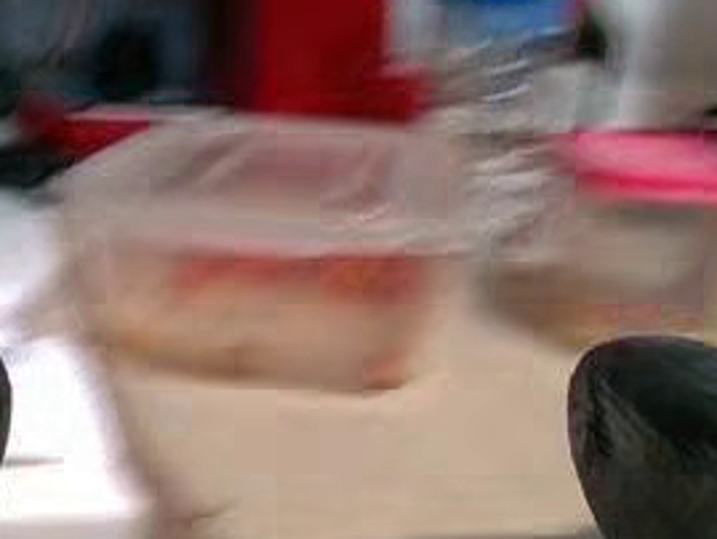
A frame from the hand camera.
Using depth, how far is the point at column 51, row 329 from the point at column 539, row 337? 0.170 metres
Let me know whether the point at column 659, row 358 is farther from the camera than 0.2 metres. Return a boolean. false
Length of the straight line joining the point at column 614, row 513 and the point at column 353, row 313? 0.230 metres
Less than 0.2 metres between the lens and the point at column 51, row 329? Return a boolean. false
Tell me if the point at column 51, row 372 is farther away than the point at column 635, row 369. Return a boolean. true
